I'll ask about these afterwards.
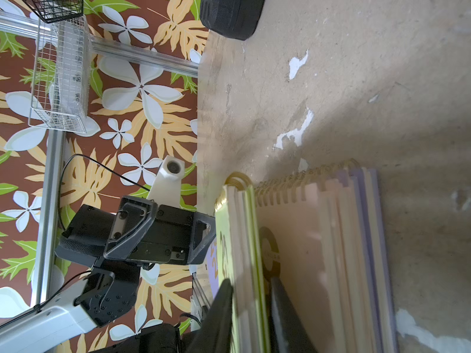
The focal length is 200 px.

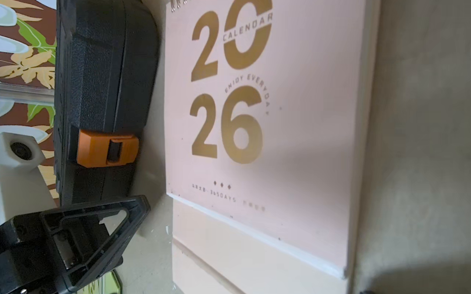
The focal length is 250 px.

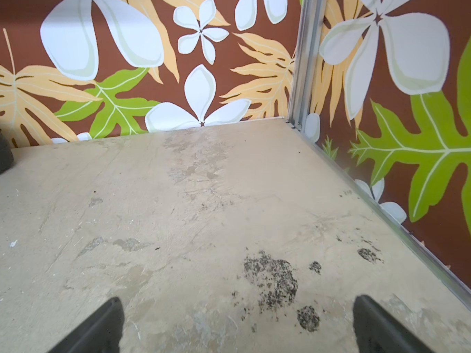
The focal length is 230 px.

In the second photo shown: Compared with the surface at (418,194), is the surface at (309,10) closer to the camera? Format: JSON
{"value": false}

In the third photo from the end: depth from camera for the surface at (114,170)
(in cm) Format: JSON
{"value_cm": 68.2}

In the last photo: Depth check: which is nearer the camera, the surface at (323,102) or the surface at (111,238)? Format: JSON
{"value": "surface at (111,238)"}

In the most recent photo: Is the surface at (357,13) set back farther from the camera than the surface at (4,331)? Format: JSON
{"value": true}

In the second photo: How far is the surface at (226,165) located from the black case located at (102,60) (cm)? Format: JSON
{"value_cm": 14.4}

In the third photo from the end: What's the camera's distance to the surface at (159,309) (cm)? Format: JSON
{"value_cm": 68.5}

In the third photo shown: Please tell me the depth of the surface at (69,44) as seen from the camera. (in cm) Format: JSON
{"value_cm": 38.4}

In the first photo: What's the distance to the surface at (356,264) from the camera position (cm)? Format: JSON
{"value_cm": 10.0}

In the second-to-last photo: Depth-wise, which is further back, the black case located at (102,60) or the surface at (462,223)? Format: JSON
{"value": "black case located at (102,60)"}

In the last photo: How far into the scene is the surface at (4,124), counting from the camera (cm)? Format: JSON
{"value_cm": 42.2}

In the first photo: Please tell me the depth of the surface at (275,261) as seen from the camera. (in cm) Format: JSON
{"value_cm": 13.5}

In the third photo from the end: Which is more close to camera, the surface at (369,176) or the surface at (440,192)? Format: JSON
{"value": "surface at (440,192)"}

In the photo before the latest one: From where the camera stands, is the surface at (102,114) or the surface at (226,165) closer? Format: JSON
{"value": "surface at (226,165)"}

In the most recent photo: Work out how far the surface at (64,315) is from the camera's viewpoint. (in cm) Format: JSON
{"value_cm": 19.4}

